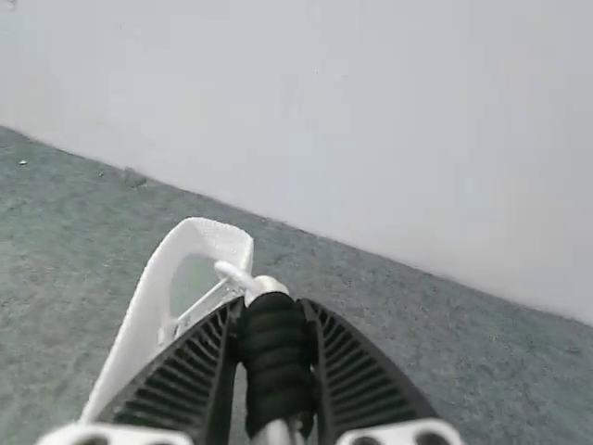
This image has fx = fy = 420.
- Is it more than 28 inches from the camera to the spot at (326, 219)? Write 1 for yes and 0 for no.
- 0
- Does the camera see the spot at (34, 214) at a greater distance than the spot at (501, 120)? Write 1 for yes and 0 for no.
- 1
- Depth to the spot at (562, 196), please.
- 14.5 inches.
